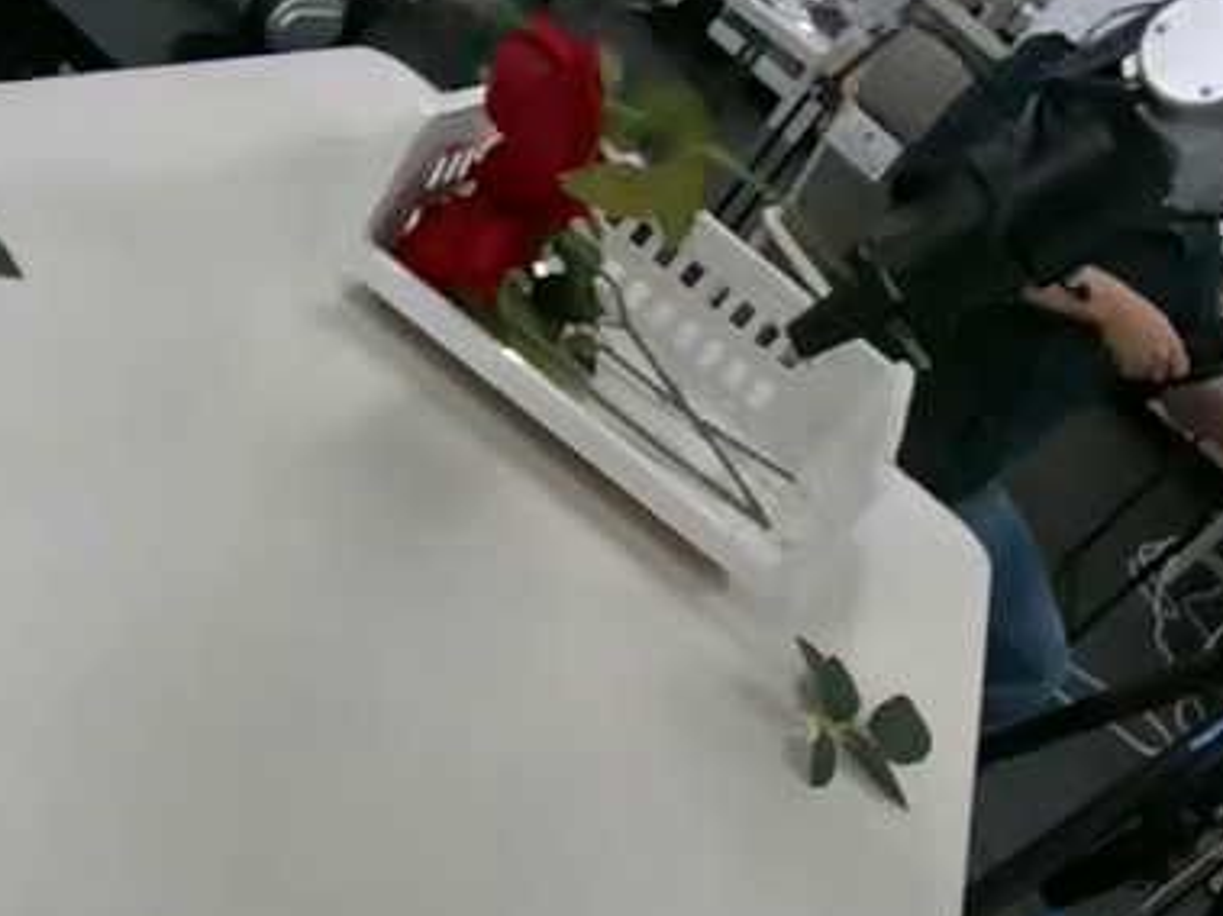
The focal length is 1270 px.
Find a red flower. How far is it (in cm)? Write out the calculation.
Location: (546, 98)
Edge pixels: (457, 291), (584, 41)
Size in pixels = √((584 - 457)² + (291 - 41)²) = 280 px
Real size ≈ 16.6 cm
Depth = focal length × real size / size in pixels = 1270 × 16.6 / 280 = 75.3 cm
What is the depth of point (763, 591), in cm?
80.1
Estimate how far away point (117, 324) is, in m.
0.633
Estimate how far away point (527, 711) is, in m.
0.612
